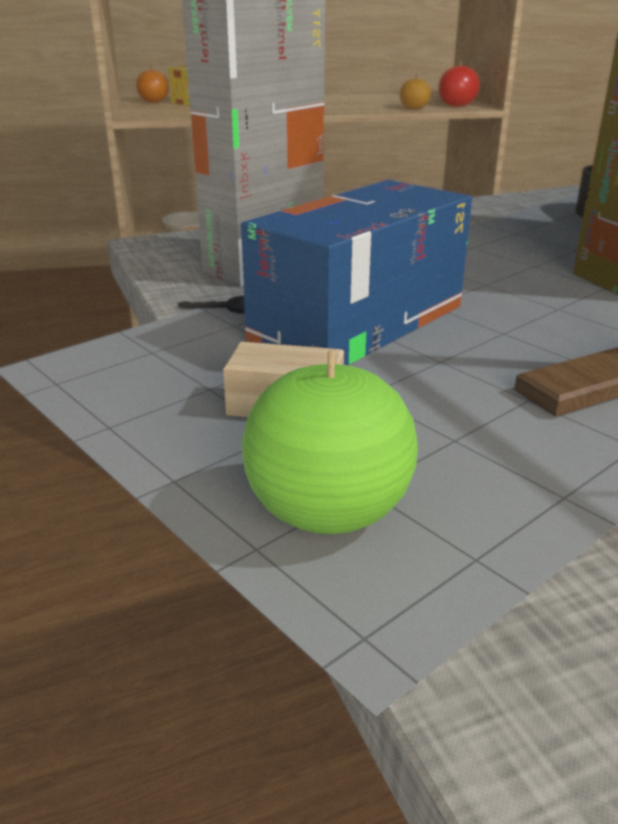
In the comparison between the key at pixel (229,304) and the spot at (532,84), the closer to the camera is the key at pixel (229,304).
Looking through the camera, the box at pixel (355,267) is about 381 mm away.
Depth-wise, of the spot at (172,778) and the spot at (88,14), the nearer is the spot at (172,778).
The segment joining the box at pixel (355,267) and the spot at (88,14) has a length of 2913 mm.
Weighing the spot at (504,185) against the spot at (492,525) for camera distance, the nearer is the spot at (492,525).
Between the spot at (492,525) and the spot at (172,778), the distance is 1081 mm.
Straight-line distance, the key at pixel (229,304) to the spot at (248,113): 118 mm.
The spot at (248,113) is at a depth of 462 mm.
